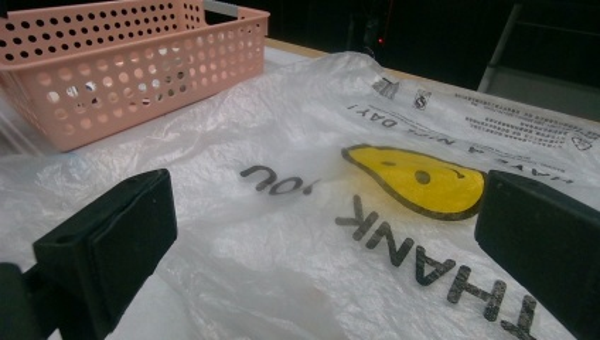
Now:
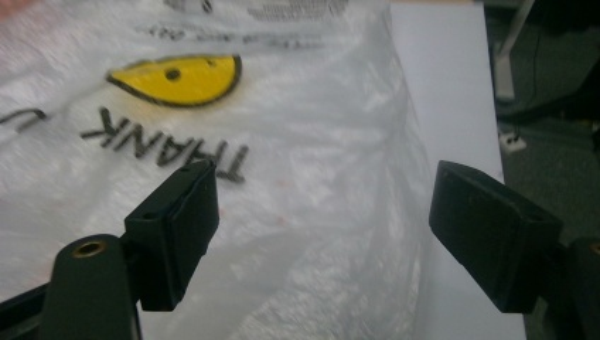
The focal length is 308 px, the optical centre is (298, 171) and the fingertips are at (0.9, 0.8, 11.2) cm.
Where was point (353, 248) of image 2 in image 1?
out of view
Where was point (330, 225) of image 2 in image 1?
out of view
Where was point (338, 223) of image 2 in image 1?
out of view
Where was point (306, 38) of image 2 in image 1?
[544, 167]
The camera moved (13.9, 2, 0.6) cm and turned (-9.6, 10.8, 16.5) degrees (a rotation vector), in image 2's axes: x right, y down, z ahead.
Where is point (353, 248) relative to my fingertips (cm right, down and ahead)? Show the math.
In image 1: out of view, so can't triangulate
Depth ≈ 14.8 cm
Right of the camera = (x − centre x) × depth ÷ focal length = (353 − 298) × 14.8 ÷ 308 = 2.6 cm
Down from the camera = (y − centre y) × depth ÷ focal length = (248 − 171) × 14.8 ÷ 308 = 3.7 cm
Offset = (right, down, depth) − fingertips = (2.6, 3.7, 14.8) − (0.9, 0.8, 11.2) = (1.7, 2.9, 3.6) cm
Would closing now pinch that exact spot? no
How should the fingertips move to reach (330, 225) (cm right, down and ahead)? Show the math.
In image 1: out of view, so can't triangulate
Depth ≈ 15.9 cm
Right of the camera = (x − centre x) × depth ÷ focal length = (330 − 298) × 15.9 ÷ 308 = 1.7 cm
Down from the camera = (y − centre y) × depth ÷ focal length = (225 − 171) × 15.9 ÷ 308 = 2.8 cm
Offset = (right, down, depth) − fingertips = (1.7, 2.8, 15.9) − (0.9, 0.8, 11.2) = (0.8, 2.0, 4.7) cm
Would closing now pinch that exact spot? no
